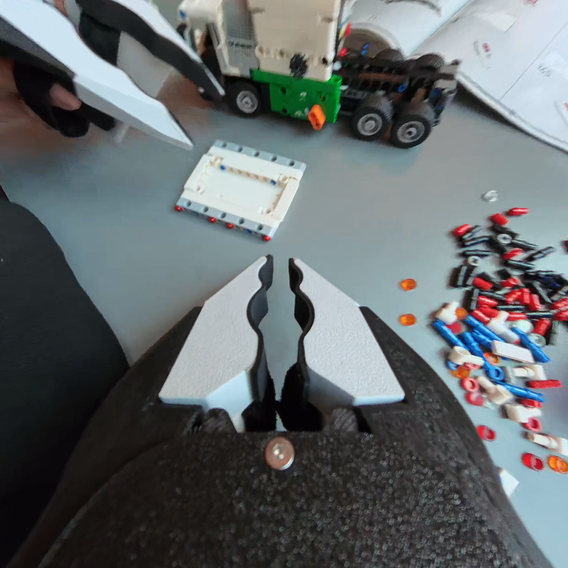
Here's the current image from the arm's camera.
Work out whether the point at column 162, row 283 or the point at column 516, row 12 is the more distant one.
point at column 516, row 12
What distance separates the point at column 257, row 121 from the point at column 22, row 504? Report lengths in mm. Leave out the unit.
295
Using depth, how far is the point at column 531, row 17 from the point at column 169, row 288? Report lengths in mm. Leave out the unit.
395
